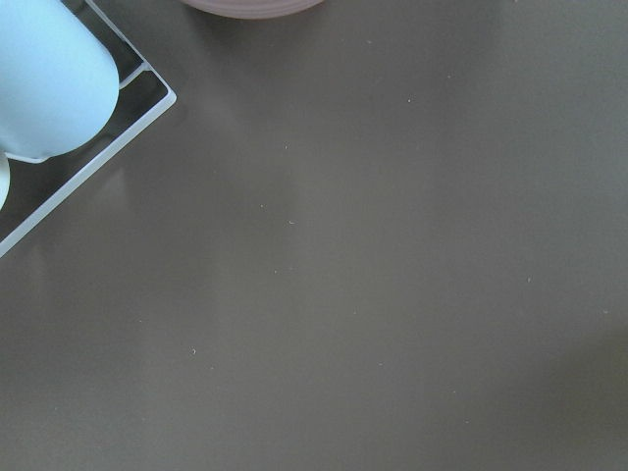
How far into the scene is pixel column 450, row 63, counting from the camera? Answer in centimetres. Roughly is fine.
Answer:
Its depth is about 31 centimetres.
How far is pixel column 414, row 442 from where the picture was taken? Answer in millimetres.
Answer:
Depth: 315 millimetres.
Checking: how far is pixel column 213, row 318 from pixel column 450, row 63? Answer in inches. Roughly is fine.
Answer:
Around 9 inches, point to point.
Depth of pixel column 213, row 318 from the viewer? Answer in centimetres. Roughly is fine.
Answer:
31 centimetres, roughly.
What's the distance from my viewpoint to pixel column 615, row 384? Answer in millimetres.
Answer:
It's about 316 millimetres away.
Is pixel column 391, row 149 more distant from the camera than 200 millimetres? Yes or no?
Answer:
Yes
